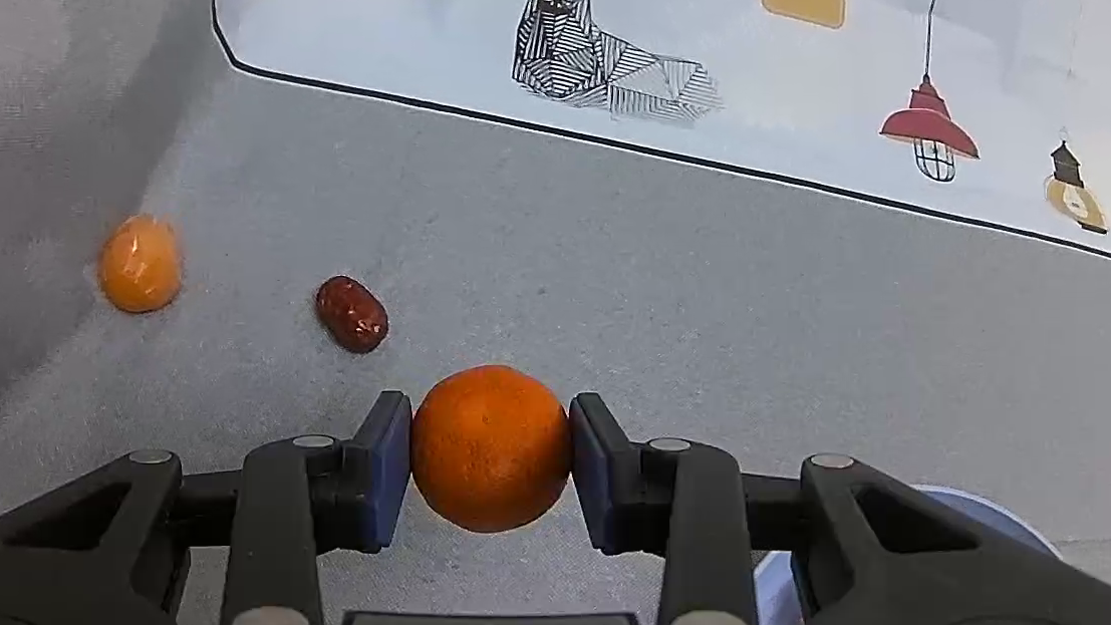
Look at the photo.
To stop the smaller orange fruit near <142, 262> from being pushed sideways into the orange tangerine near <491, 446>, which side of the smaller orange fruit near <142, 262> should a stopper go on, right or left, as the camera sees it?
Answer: Right
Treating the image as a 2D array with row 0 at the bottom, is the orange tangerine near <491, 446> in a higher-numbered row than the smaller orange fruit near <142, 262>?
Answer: No
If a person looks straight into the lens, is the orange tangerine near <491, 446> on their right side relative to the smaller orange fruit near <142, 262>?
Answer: No
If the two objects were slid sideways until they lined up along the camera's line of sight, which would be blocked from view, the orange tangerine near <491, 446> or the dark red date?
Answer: The dark red date
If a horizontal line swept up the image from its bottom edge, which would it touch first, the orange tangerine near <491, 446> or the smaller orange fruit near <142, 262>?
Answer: The orange tangerine
